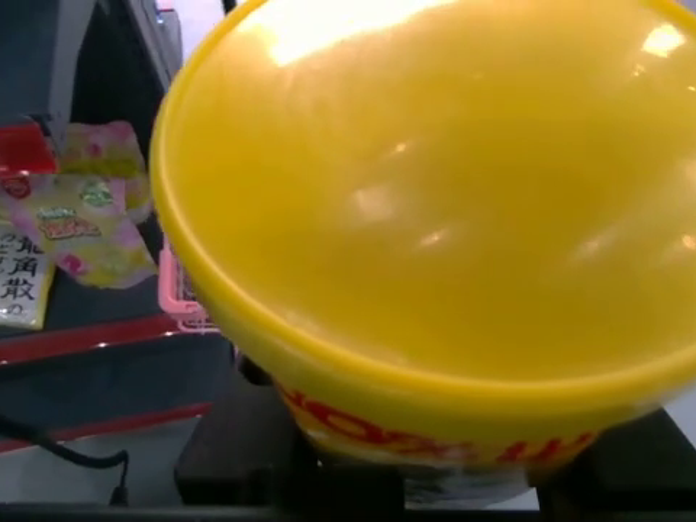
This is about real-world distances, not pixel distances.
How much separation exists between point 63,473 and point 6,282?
0.557 meters

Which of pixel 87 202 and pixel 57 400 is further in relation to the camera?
pixel 57 400

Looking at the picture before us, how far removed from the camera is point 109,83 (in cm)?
63.3

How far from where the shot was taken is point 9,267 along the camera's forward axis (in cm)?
74.1

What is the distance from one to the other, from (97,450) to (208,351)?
32.0 cm

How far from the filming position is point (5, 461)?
106.7 centimetres

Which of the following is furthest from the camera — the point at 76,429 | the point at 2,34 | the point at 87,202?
the point at 76,429

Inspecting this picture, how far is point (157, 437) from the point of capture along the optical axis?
1109 mm

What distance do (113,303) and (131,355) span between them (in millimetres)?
410

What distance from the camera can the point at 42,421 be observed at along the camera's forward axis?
1057mm

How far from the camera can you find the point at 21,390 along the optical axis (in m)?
1.074

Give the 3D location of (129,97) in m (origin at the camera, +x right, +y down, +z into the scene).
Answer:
(-0.294, -0.221, 0.655)

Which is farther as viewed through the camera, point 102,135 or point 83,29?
point 102,135

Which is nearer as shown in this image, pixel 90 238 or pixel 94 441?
pixel 90 238

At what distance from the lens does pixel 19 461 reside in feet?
3.503

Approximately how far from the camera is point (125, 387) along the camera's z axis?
1087 mm

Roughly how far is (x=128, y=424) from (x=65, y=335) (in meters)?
0.436

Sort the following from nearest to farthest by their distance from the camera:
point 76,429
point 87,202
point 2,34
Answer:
1. point 2,34
2. point 87,202
3. point 76,429

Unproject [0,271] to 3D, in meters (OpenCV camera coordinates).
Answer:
(-0.520, 0.016, 0.737)

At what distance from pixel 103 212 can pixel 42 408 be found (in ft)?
2.215

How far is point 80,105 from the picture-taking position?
65.1 centimetres

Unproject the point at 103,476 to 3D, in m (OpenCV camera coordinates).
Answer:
(-0.537, 0.475, 1.070)

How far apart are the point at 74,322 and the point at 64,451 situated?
0.516m
